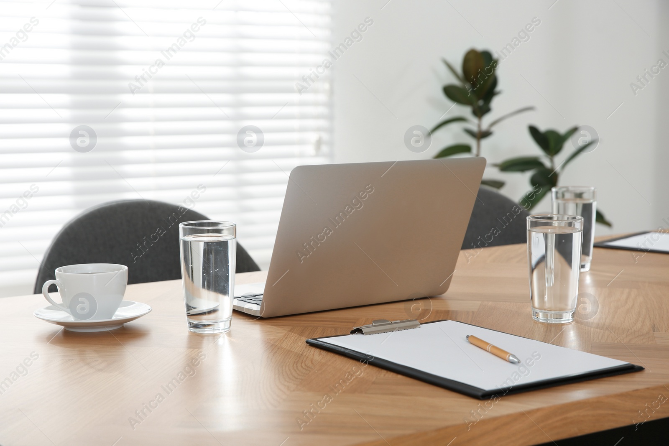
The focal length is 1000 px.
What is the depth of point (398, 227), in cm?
134.3
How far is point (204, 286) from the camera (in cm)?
122.8
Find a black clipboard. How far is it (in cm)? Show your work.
Pixel: (466, 386)
Opposite edges: (306, 341), (640, 370)
Size in the image = sqrt((640 - 306)^2 + (370 - 341)^2) = 335 px
Actual size ≈ 35.2 cm
Distance = focal length * actual size / size in the image = 1000 * 35.2 / 335 = 105.1 cm
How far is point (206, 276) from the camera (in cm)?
122.7
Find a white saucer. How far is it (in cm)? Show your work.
Pixel: (94, 325)
Opposite edges: (38, 317), (150, 309)
Size in the image = sqrt((150 - 38)^2 + (317 - 309)^2) = 112 px
Actual size ≈ 14.3 cm
Distance = focal length * actual size / size in the image = 1000 * 14.3 / 112 = 127.7 cm
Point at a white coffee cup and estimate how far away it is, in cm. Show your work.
Pixel: (89, 289)
Opposite edges: (42, 293), (126, 285)
Size in the image = sqrt((126 - 42)^2 + (293 - 285)^2) = 84 px
Actual size ≈ 10.6 cm
Distance = focal length * actual size / size in the image = 1000 * 10.6 / 84 = 126.2 cm
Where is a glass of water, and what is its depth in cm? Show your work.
Pixel: (208, 273)
Opposite edges: (208, 220), (209, 332)
Size in the image = sqrt((209 - 208)^2 + (332 - 220)^2) = 112 px
Actual size ≈ 13.7 cm
Distance = focal length * actual size / size in the image = 1000 * 13.7 / 112 = 122.3 cm
